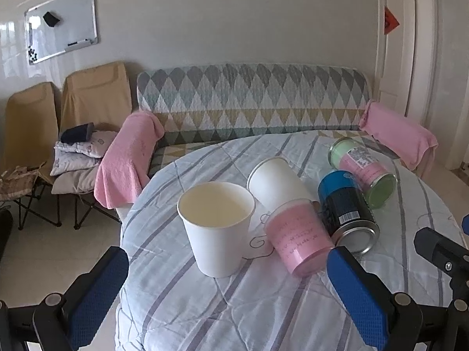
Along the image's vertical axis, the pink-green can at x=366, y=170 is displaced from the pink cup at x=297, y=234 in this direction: up.
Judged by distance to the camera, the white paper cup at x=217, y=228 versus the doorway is closer.
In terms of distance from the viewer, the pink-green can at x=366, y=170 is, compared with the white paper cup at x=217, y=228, farther.
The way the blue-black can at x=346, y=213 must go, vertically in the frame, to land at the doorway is up.
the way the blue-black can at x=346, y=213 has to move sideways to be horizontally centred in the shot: left.
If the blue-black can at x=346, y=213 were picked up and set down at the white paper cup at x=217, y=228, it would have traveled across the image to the left.
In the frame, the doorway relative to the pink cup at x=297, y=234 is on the right.
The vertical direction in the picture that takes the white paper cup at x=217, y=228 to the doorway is up.
